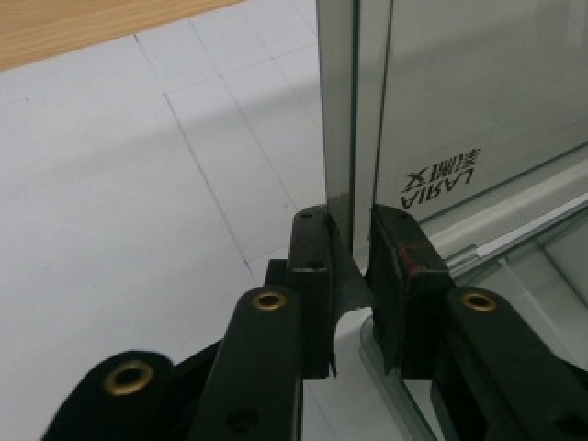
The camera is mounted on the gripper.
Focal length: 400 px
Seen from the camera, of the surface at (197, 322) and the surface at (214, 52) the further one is the surface at (214, 52).
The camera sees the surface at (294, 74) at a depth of 8.4 inches.
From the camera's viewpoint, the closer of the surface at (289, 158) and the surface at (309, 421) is the surface at (309, 421).
